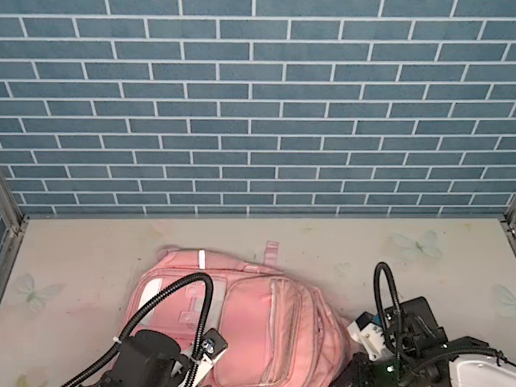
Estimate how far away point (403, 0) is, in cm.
88.8
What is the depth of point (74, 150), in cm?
112.3
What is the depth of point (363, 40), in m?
0.942
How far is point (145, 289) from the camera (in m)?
1.034
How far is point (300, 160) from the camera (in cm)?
114.7
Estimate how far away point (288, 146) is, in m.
1.121
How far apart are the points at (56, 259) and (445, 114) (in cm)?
87.7
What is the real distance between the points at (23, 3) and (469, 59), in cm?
79.6
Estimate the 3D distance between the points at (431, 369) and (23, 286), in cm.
83.8
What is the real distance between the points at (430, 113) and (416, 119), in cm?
2.9
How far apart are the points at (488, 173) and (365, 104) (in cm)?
35.7
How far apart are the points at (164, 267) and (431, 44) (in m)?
0.655
